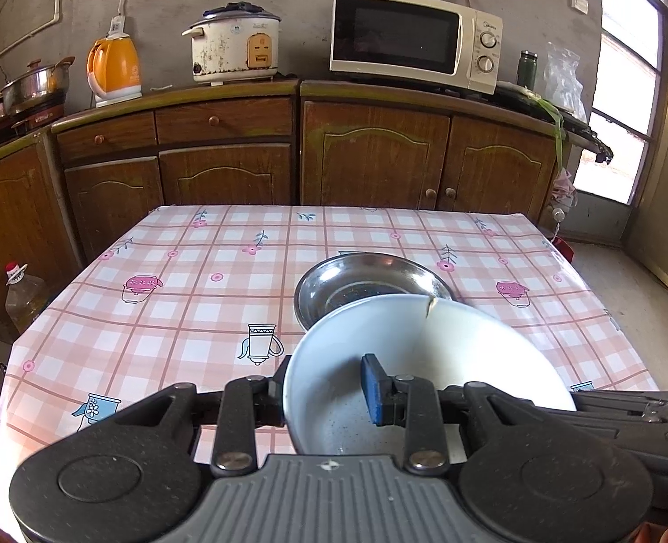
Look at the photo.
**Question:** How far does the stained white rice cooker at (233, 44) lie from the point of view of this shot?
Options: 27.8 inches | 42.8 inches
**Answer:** 27.8 inches

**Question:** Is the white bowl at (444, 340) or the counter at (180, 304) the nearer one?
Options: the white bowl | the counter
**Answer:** the white bowl

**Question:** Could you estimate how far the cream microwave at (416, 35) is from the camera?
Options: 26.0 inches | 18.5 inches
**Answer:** 26.0 inches

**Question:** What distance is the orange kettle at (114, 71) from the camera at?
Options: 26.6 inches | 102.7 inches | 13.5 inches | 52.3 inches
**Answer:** 26.6 inches

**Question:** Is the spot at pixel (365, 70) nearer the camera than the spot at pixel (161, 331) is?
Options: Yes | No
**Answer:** No

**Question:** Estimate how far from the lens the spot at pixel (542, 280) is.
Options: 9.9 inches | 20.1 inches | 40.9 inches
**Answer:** 20.1 inches

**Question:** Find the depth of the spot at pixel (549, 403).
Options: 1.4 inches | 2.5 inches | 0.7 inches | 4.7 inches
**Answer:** 4.7 inches

